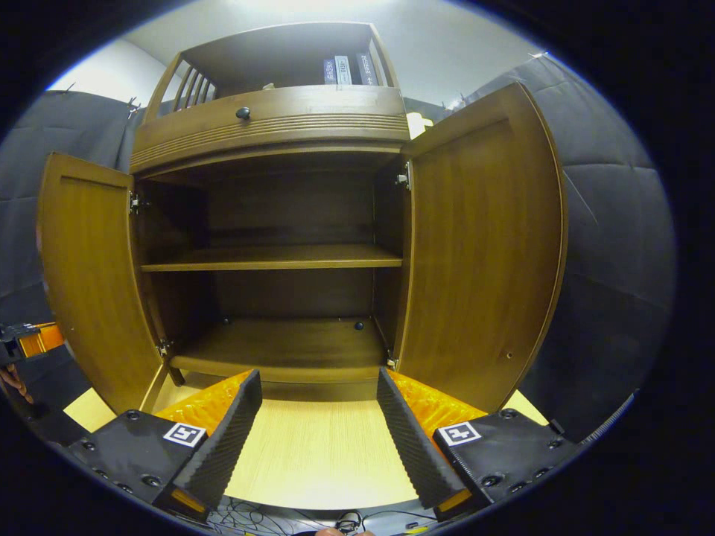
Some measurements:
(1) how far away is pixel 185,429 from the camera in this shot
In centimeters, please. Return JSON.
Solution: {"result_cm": 5.2}
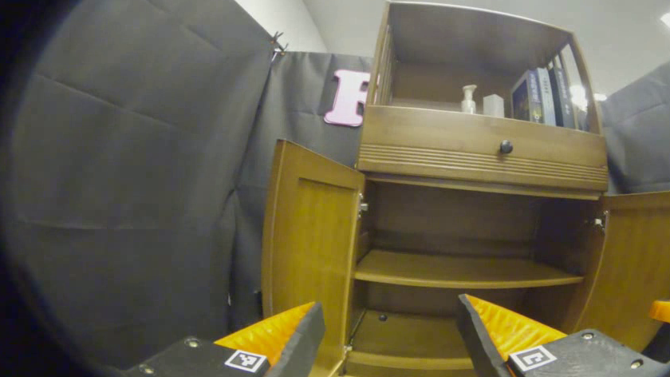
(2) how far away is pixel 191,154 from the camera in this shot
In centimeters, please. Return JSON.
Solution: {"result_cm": 105.0}
